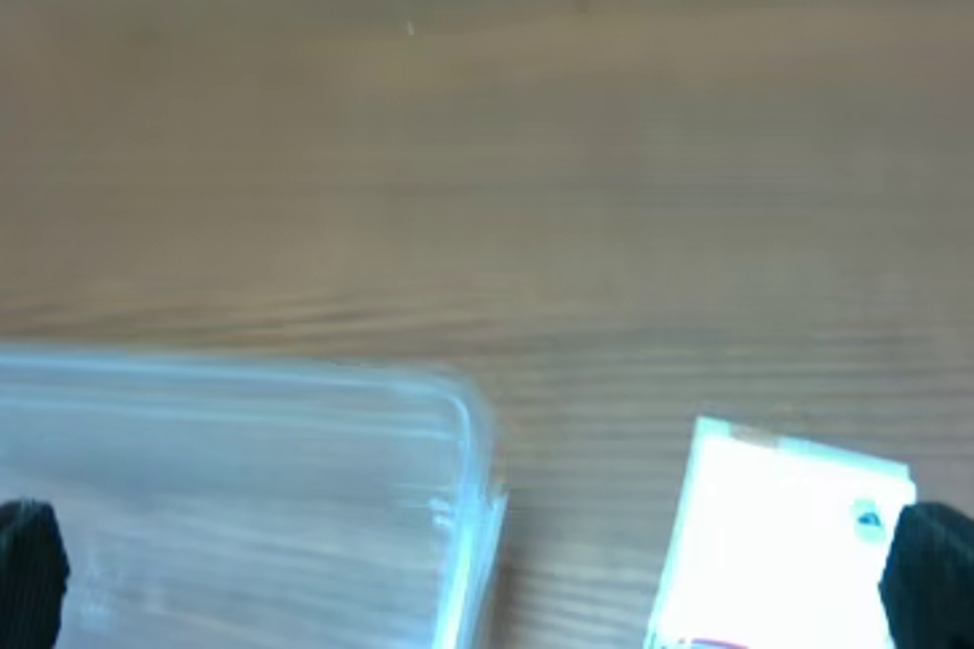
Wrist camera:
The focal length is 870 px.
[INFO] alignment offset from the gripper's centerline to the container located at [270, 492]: left by 9.2 cm, down by 20.9 cm
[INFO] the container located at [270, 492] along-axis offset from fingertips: 24.8 cm
